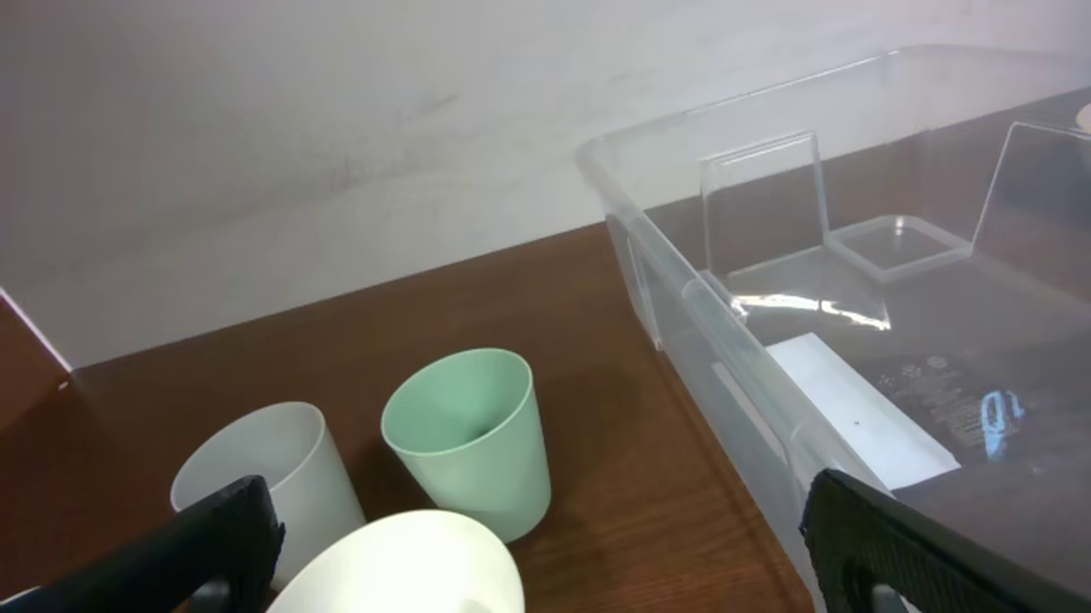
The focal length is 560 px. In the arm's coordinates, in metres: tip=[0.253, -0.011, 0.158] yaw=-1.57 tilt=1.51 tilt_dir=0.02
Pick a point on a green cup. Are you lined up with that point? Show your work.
Green cup: at (461, 414)
Going straight down, the gripper lands: below the image
Offset right in the image ≈ -0.080 m
Offset up in the image ≈ 0.178 m
Image right, in the arm's axes = (cos(yaw), sin(yaw)) = (cos(-1.57), sin(-1.57)) = (0.001, -1.000)
Image up, in the arm's axes = (-sin(yaw), cos(yaw)) = (1.000, 0.001)
Move = offset right · image right + offset up · image up = -0.080 · (0.001, -1.000) + 0.178 · (1.000, 0.001) = (0.178, 0.080) m
Goal = tip + move = (0.253, -0.011) + (0.178, 0.080) = (0.431, 0.069) m
Length of the move = √(0.178² + 0.080²) = 0.195 m
Lined up (within 0.02 m)? 0.195 ≥ 0.02, so no
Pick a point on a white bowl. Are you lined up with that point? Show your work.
White bowl: at (421, 562)
Going straight down, the gripper lands: below the image
Offset right in the image ≈ -0.098 m
Offset up in the image ≈ 0.104 m
Image right, in the arm's axes = (cos(yaw), sin(yaw)) = (cos(-1.57), sin(-1.57)) = (0.001, -1.000)
Image up, in the arm's axes = (-sin(yaw), cos(yaw)) = (1.000, 0.001)
Move = offset right · image right + offset up · image up = -0.098 · (0.001, -1.000) + 0.104 · (1.000, 0.001) = (0.104, 0.098) m
Goal = tip + move = (0.253, -0.011) + (0.104, 0.098) = (0.357, 0.087) m
Length of the move = √(0.104² + 0.098²) = 0.143 m
Lined up (within 0.02 m)? 0.143 ≥ 0.02, so no
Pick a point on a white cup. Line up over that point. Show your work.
White cup: at (275, 443)
Going straight down, the gripper lands: below the image
Offset right in the image ≈ -0.187 m
Offset up in the image ≈ 0.168 m
Image right, in the arm's axes = (cos(yaw), sin(yaw)) = (cos(-1.57), sin(-1.57)) = (0.001, -1.000)
Image up, in the arm's axes = (-sin(yaw), cos(yaw)) = (1.000, 0.001)
Move = offset right · image right + offset up · image up = -0.187 · (0.001, -1.000) + 0.168 · (1.000, 0.001) = (0.168, 0.187) m
Goal = tip + move = (0.253, -0.011) + (0.168, 0.187) = (0.421, 0.176) m
Length of the move = √(0.168² + 0.187²) = 0.251 m
Already lined up (within 0.02 m)? 0.251 ≥ 0.02, so no
